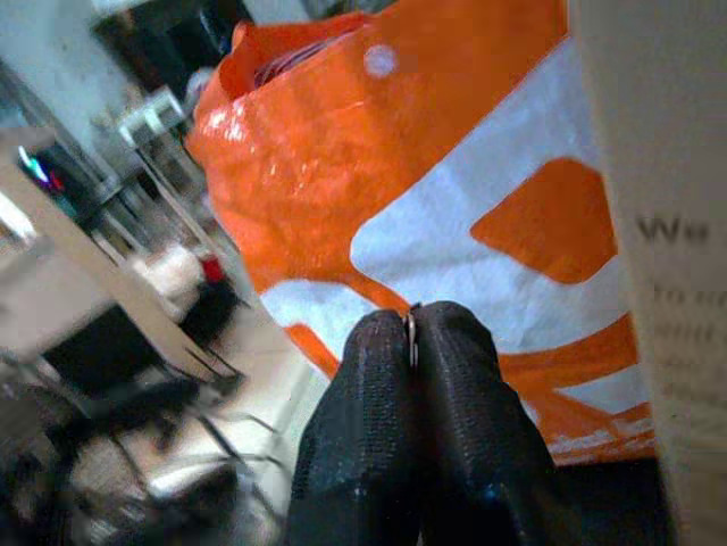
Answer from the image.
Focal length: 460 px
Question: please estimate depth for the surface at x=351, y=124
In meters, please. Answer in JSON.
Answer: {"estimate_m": 0.196}

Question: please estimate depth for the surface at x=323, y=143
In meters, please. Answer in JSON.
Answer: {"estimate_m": 0.212}

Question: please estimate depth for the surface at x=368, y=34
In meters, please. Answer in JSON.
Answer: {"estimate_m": 0.170}

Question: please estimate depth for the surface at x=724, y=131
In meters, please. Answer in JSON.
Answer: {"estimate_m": 0.076}

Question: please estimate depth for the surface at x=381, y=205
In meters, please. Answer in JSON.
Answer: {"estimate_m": 0.214}

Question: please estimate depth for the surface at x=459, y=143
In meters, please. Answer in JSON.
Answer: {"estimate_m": 0.182}

